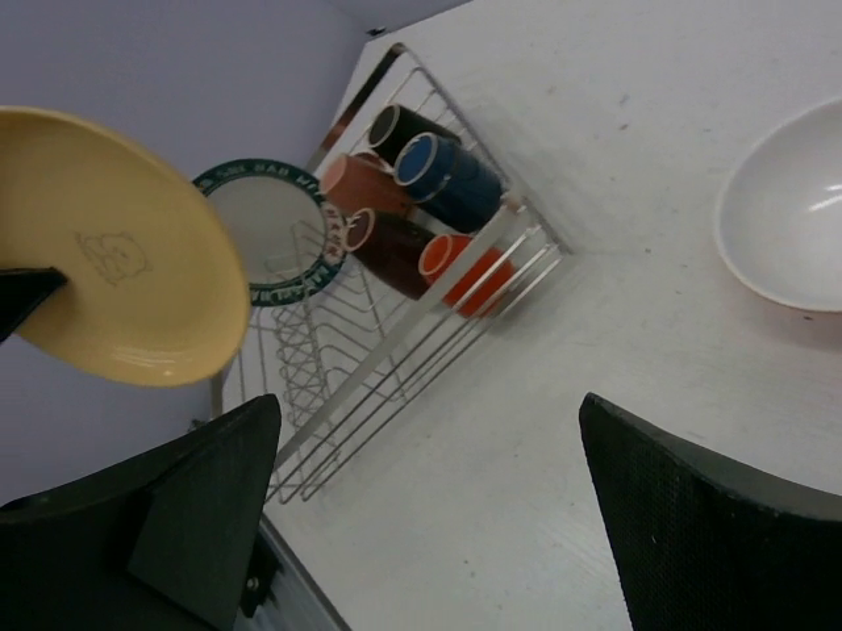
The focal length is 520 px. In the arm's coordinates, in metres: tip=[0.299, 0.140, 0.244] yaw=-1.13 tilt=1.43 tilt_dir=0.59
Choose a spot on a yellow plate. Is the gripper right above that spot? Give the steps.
Yellow plate: pixel (150, 309)
Going straight down, the gripper lands at: (712, 489)
Gap right in the picture ≈ -0.257 m
Gap up in the picture ≈ 0.120 m
Picture right, in the arm's axes = (cos(yaw), sin(yaw)) = (cos(-1.13), sin(-1.13)) = (0.427, -0.904)
Picture up, in the arm's axes = (-sin(yaw), cos(yaw)) = (0.904, 0.427)
Move = gap right · picture right + gap up · picture up = -0.257 · (0.427, -0.904) + 0.120 · (0.904, 0.427) = (-0.001, 0.284) m
Goal = tip + move = (0.299, 0.140) + (-0.001, 0.284) = (0.298, 0.424) m
Distance to move = √((-0.001)² + 0.284²) = 0.284 m
Lined up (within 0.02 m)? 0.284 ≥ 0.02, so no
